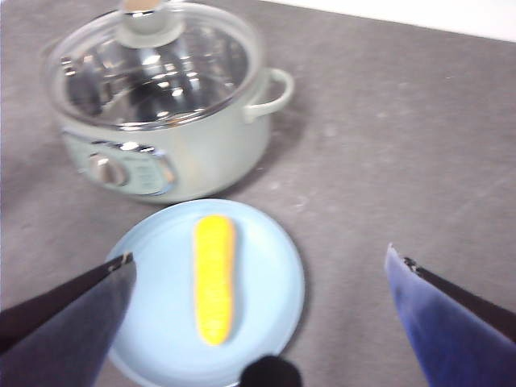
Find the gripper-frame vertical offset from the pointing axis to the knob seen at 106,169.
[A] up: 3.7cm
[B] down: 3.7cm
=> B
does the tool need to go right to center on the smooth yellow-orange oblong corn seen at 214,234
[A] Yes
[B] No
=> B
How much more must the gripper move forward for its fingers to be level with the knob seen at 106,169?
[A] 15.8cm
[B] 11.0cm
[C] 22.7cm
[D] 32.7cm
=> C
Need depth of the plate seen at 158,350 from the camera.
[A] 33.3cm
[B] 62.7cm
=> A
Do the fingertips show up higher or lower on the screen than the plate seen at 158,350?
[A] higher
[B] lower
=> A
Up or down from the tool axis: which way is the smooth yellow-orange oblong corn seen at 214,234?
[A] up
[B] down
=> B
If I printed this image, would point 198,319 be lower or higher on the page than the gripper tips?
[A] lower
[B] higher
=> A
